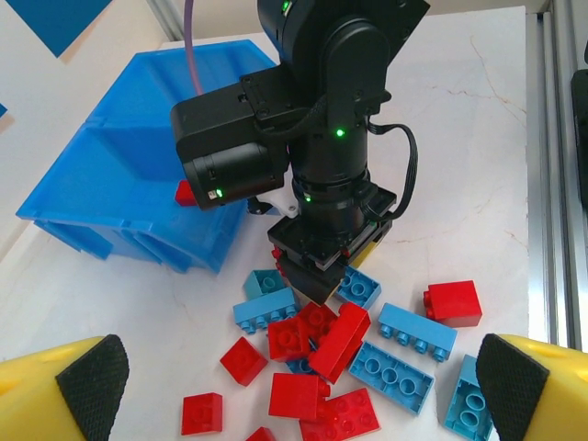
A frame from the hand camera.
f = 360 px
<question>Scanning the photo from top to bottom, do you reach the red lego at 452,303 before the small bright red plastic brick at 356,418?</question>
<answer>yes</answer>
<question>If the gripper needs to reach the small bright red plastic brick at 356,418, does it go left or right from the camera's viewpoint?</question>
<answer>right</answer>
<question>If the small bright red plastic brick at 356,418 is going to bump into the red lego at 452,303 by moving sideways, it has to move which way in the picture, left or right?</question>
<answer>right</answer>
